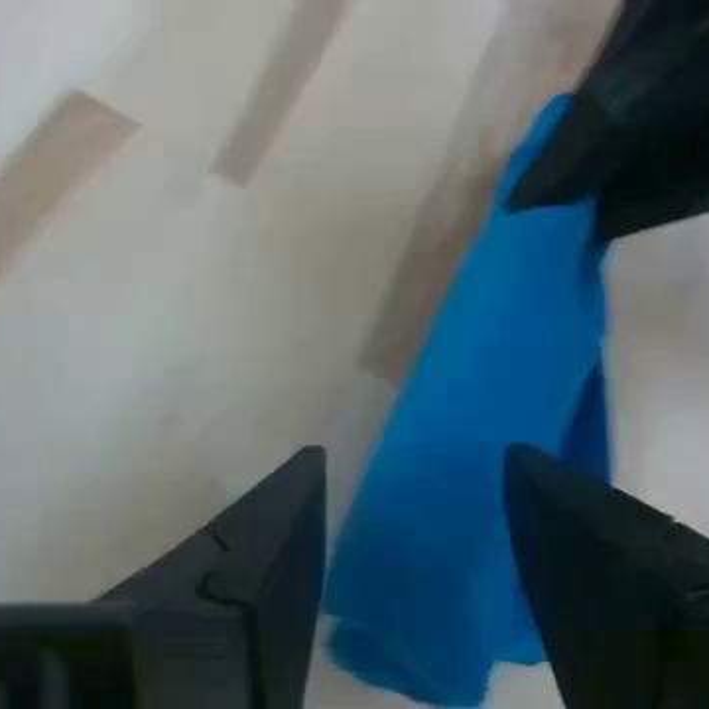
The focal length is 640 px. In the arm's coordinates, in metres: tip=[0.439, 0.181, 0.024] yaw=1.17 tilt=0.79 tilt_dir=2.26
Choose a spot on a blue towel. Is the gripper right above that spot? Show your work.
Blue towel: pixel (481, 473)
Going straight down, the gripper lands at: (361, 478)
Offset right in the image ≈ 0.027 m
Offset up in the image ≈ 0.001 m
Image right, in the arm's axes = (cos(yaw), sin(yaw)) = (cos(1.17), sin(1.17)) = (0.390, 0.921)
Image up, in the arm's axes = (-sin(yaw), cos(yaw)) = (-0.921, 0.390)
Move = offset right × image right + offset up × image up = 0.027 × (0.390, 0.921) + 0.001 × (-0.921, 0.390) = (0.010, 0.025) m
Goal = tip + move = (0.439, 0.181) + (0.010, 0.025) = (0.449, 0.206) m
Distance to move = √(0.010² + 0.025²) = 0.027 m
Lined up (within 0.02 m)? 0.027 ≥ 0.02, so no
